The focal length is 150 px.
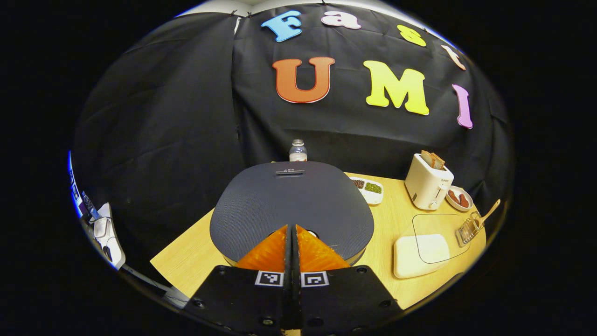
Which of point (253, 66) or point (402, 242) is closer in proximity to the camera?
point (402, 242)

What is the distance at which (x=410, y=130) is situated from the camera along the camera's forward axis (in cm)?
54.6

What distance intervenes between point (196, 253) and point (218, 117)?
70.3 cm

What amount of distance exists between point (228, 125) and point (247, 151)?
21.4cm

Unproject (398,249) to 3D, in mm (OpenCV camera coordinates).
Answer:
(229, 210, 236)

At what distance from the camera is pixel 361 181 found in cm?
57.5

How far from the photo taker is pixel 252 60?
0.569 metres

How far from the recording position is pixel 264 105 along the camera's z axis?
683 mm

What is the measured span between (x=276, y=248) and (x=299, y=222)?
6.9 centimetres

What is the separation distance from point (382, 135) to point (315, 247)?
2.212 feet

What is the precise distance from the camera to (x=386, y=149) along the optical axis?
2.046 feet

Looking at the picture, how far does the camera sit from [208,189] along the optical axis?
722mm

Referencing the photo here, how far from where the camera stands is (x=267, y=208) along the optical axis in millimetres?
189

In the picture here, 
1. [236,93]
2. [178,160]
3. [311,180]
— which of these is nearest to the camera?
[311,180]

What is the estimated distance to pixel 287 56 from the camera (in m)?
0.537

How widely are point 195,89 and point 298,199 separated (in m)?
0.751

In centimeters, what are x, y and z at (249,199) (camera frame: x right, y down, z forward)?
(-7.1, 4.9, 20.4)

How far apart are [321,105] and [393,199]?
54.2 cm

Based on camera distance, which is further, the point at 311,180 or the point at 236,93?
the point at 236,93

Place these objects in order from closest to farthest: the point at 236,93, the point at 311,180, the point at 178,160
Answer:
1. the point at 311,180
2. the point at 178,160
3. the point at 236,93

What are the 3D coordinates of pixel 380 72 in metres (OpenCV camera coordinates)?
(0.379, -0.510, 0.464)

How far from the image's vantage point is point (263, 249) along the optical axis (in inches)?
3.92
